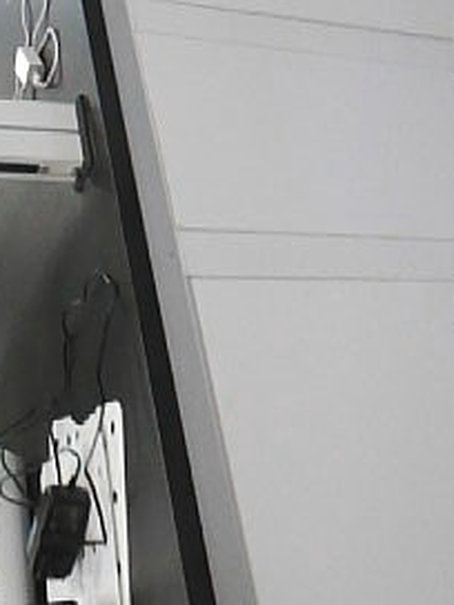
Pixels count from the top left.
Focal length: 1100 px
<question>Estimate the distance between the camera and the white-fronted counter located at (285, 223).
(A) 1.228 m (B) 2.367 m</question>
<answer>(A)</answer>
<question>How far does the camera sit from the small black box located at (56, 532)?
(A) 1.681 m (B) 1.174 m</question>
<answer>(B)</answer>
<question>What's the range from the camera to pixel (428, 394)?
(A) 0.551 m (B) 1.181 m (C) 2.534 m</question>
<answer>(B)</answer>
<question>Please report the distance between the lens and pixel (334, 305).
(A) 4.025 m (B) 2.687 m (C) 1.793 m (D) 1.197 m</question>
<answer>(D)</answer>
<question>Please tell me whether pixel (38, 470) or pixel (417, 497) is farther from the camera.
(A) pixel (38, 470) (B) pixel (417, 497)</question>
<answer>(A)</answer>
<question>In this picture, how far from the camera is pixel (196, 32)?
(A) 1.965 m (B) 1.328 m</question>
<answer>(B)</answer>
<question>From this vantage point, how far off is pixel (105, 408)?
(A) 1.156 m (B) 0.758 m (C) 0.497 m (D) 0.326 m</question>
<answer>(A)</answer>
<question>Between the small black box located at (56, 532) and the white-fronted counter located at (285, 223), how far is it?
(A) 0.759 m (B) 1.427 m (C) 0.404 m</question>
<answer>(C)</answer>
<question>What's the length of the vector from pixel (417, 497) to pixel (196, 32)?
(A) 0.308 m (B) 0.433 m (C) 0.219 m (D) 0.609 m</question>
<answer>(D)</answer>
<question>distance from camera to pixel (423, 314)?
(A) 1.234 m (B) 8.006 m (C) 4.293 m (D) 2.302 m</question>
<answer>(A)</answer>
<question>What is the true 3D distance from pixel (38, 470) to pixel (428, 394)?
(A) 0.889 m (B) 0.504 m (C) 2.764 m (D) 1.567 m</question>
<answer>(B)</answer>
